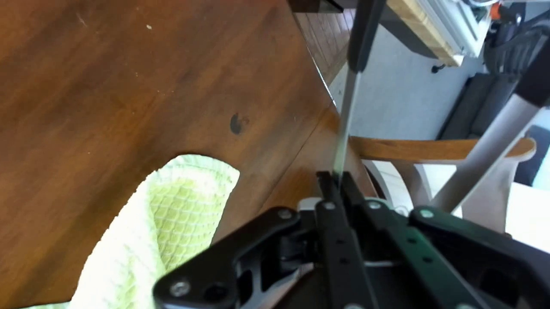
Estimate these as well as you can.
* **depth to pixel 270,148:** 331 mm
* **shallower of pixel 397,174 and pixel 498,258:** pixel 498,258
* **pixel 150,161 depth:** 237 mm
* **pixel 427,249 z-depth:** 94 mm
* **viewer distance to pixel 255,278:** 104 mm
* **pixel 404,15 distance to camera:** 444 mm
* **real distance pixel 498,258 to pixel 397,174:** 482 mm
